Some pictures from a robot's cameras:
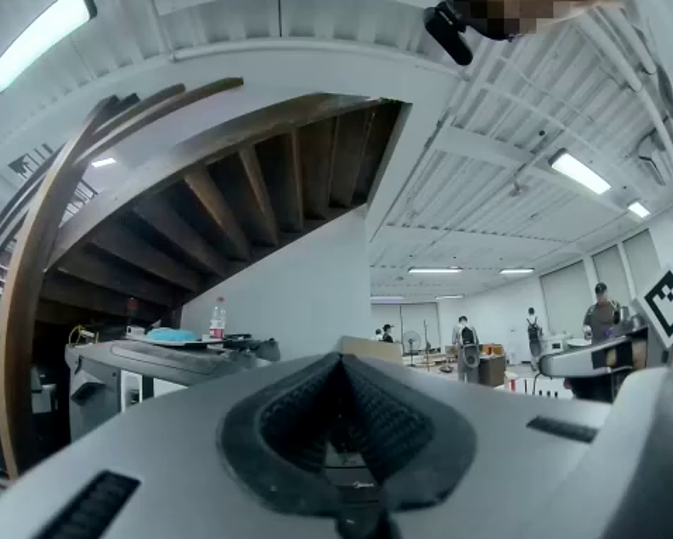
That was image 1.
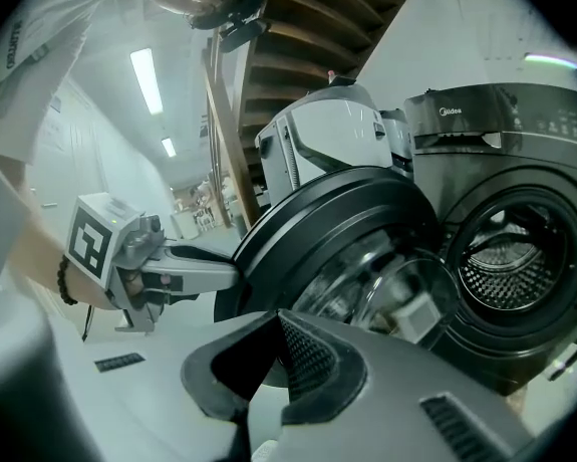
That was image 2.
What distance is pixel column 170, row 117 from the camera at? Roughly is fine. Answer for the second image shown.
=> I'd estimate 1.9 m.
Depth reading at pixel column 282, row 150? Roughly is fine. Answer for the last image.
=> I'd say 0.7 m.
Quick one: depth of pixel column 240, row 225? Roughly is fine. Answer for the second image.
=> 1.8 m from the camera.
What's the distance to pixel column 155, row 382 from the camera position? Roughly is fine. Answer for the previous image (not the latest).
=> About 0.5 m.
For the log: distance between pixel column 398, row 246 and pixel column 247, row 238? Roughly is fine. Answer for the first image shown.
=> ~2.6 m
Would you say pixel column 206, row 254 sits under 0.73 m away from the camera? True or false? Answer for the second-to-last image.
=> false
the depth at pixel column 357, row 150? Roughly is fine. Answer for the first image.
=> About 1.4 m.
